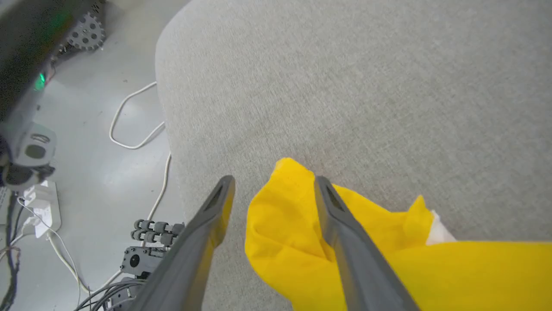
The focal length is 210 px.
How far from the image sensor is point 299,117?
0.181 m

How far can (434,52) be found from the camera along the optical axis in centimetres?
16.4

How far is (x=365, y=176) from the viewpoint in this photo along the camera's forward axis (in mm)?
144

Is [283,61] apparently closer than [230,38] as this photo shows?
Yes

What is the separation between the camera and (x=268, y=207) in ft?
0.460

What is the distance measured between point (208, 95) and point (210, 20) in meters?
0.144

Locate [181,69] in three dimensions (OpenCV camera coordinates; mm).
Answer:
(-129, -116, 294)

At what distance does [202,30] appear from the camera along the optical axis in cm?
30.6

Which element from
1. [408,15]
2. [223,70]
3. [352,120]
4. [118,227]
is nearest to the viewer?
[352,120]

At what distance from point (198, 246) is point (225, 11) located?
0.334 meters

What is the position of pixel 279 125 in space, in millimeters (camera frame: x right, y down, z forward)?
(5, -24, 187)

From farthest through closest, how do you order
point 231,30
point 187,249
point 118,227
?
point 118,227, point 231,30, point 187,249

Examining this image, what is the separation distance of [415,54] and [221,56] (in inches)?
8.05

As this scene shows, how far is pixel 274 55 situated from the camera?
0.222m

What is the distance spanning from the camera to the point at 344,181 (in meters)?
0.148

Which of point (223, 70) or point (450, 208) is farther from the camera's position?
point (223, 70)

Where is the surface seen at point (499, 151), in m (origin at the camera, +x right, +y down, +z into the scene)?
(0.137, -0.001, 0.124)

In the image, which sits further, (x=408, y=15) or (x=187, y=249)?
(x=408, y=15)

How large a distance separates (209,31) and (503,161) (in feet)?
1.098

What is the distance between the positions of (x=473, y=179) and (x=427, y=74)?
3.26 inches

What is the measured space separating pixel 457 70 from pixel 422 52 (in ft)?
0.095

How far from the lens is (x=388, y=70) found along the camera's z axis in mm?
169

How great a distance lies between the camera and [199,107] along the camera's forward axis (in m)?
0.247
